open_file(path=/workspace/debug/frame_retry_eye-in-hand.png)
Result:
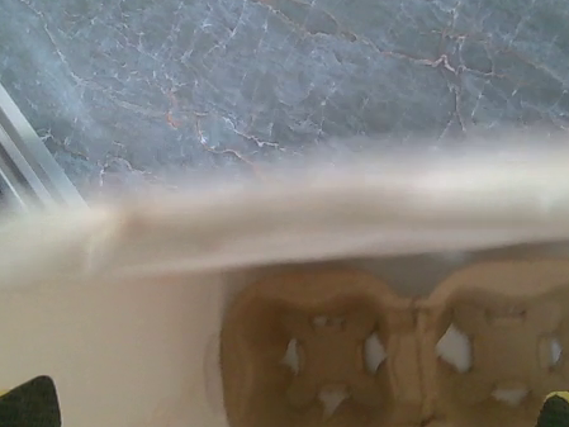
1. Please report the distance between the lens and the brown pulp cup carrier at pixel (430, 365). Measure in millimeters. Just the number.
250
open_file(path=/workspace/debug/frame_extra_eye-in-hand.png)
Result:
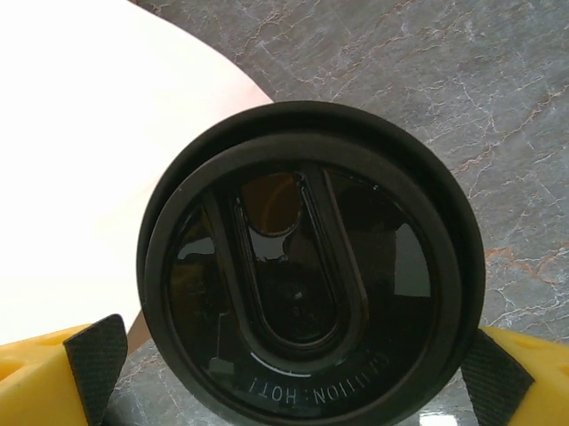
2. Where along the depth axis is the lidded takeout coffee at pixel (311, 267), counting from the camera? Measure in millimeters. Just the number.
78
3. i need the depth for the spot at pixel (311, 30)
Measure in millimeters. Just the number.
190
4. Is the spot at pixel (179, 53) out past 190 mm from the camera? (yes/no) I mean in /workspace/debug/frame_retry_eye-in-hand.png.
Yes.
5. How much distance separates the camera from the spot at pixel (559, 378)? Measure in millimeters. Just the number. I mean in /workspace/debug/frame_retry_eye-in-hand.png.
248
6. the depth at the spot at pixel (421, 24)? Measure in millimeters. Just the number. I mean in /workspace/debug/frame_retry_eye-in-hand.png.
302
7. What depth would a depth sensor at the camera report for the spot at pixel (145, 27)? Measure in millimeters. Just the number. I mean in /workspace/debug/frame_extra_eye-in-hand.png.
138
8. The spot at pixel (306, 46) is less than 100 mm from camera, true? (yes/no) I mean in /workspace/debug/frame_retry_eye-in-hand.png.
No.
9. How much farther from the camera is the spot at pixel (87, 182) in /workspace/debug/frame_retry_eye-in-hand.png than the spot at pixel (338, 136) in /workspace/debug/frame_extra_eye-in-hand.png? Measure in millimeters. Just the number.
281
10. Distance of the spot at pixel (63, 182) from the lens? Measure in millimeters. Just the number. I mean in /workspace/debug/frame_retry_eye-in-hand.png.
358
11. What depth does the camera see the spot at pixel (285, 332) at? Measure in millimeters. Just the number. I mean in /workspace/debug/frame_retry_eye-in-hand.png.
284
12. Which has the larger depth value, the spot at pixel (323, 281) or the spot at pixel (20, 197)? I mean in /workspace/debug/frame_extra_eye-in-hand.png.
spot at pixel (20, 197)
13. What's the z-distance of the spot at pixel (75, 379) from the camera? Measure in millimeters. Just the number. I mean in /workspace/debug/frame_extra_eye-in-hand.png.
76
